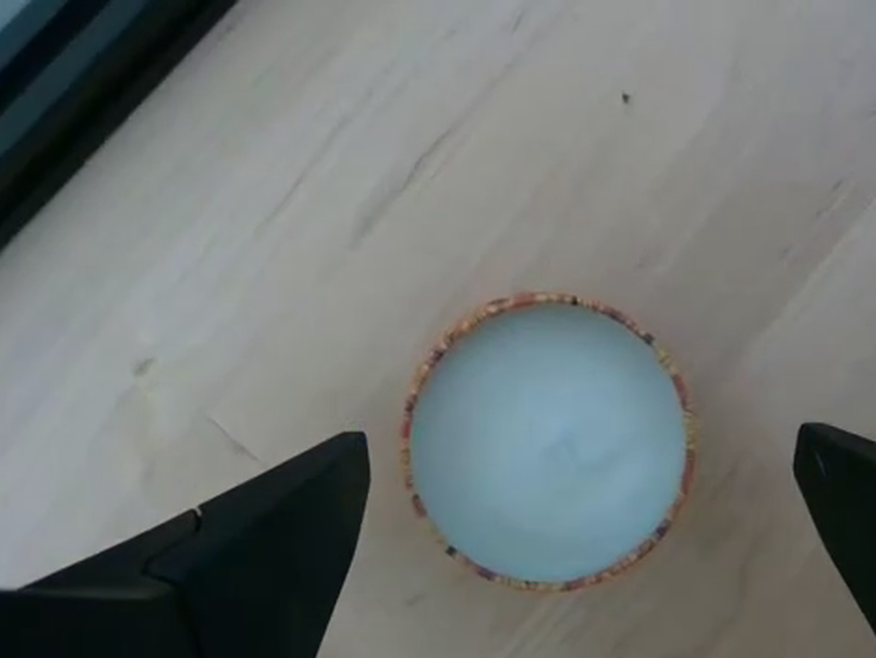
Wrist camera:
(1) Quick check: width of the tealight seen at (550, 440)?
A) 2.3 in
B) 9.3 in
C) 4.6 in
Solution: A
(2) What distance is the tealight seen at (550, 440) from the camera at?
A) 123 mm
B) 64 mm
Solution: A
